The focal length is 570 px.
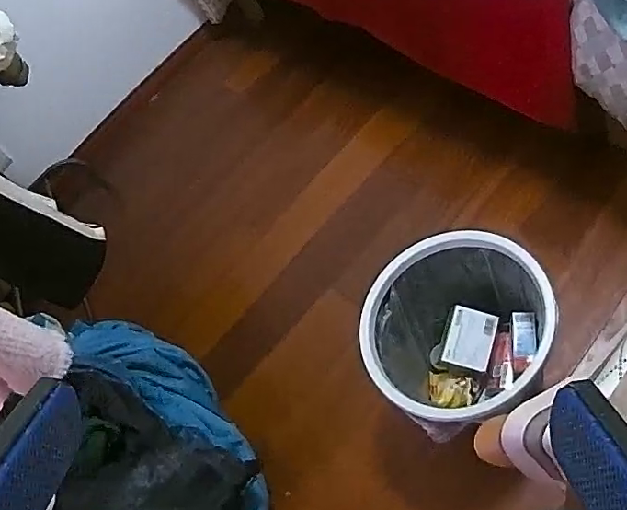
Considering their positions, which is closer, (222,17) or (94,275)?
(94,275)

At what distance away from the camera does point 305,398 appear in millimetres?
1032

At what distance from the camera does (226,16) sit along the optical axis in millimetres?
1865

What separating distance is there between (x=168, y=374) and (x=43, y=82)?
48.25 inches

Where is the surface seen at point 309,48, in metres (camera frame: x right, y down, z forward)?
(-0.013, -0.616, 1.622)

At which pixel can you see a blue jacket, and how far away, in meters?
[153,379], 0.954 meters

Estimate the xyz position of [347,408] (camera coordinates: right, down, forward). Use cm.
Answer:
(5.9, 27.2, 98.4)

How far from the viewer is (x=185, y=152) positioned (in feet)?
5.30

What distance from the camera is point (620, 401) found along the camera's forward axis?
39.6 cm

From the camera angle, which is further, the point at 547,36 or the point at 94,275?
the point at 94,275

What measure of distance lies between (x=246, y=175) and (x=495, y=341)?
33.21 inches

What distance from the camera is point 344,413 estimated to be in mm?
984

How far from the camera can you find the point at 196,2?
182.7 cm

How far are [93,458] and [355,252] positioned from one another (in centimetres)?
65.0

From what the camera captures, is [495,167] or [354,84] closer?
[495,167]

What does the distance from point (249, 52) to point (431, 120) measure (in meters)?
0.78

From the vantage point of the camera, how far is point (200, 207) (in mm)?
1453

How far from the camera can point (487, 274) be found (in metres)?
0.77
